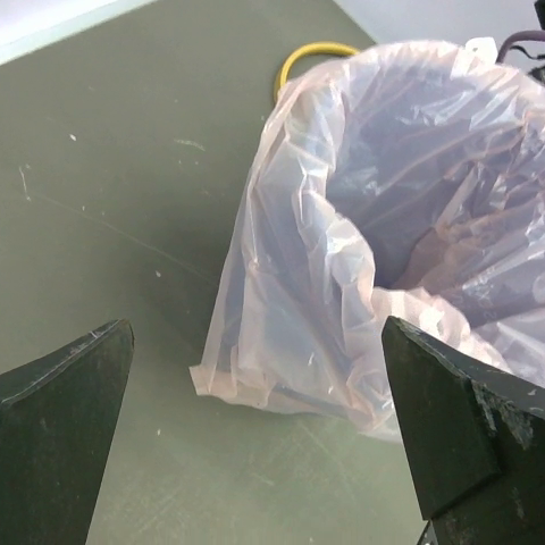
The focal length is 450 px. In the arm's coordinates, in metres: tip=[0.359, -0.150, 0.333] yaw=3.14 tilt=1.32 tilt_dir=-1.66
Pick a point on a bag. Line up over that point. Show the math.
Bag: at (426, 187)
Where the gripper would land: (151, 425)
Error right in the image ≈ 0.189 m
Error up in the image ≈ 0.177 m
Image right, in the arm's axes = (cos(yaw), sin(yaw)) = (cos(3.14), sin(3.14)) = (-1.000, 0.002)
Image up, in the arm's axes = (-sin(yaw), cos(yaw)) = (-0.002, -1.000)
Move = error right · image right + error up · image up = 0.189 · (-1.000, 0.002) + 0.177 · (-0.002, -1.000) = (-0.189, -0.177) m
New position = tip + move = (0.359, -0.150) + (-0.189, -0.177) = (0.170, -0.327) m
Distance to move = √((-0.189)² + (-0.177)²) = 0.259 m
Lined up before the move (within 0.02 m)? 0.259 ≥ 0.02, so no
